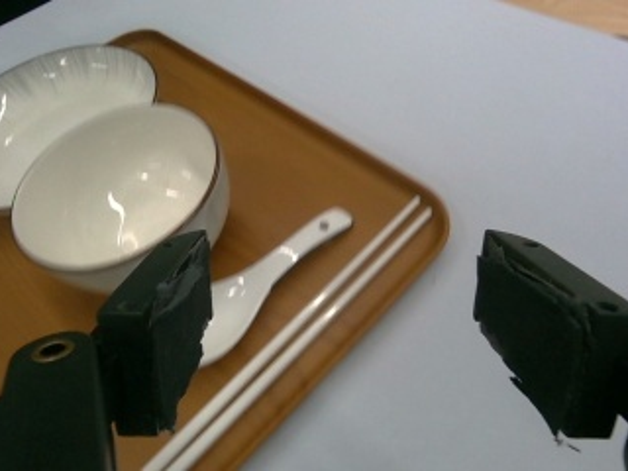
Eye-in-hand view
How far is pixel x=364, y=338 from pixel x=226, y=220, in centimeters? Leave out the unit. 11.9
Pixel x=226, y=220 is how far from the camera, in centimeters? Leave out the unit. 28.1
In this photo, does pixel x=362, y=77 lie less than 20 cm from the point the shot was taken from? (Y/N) N
